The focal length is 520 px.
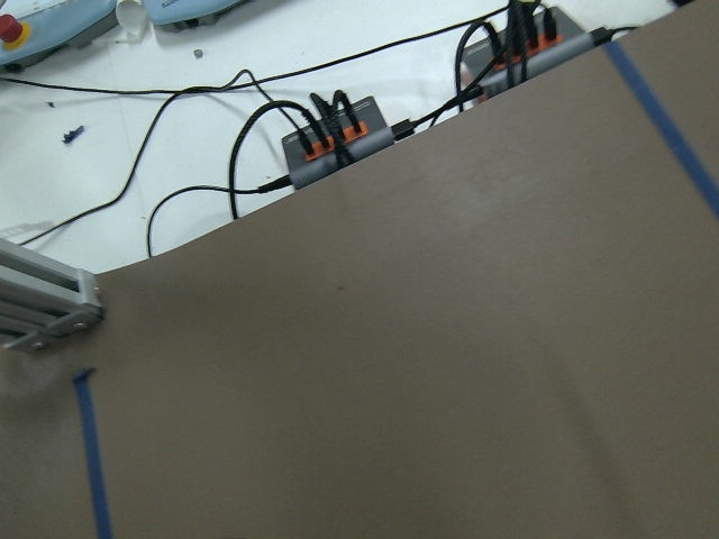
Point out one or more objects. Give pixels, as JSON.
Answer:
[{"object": "cable hub", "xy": [338, 146]}]

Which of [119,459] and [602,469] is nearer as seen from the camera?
[602,469]

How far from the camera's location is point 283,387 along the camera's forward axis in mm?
314

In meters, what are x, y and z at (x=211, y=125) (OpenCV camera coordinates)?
(-0.150, -0.144, 0.524)

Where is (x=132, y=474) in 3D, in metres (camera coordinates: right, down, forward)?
(-0.141, 0.128, 0.320)

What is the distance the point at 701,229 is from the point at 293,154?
11.81 inches

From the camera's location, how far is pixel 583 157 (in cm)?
31.5

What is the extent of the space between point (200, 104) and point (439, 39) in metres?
0.249

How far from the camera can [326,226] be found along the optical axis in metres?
0.342

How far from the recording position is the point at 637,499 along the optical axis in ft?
0.838

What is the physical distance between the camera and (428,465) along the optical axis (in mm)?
282

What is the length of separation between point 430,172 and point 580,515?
0.693 ft

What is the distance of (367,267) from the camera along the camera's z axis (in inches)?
12.82

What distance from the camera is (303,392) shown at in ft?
1.020

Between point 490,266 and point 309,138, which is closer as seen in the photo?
point 490,266

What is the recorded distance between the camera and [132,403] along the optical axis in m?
0.334

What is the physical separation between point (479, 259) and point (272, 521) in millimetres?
192

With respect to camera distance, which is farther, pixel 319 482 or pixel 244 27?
pixel 244 27
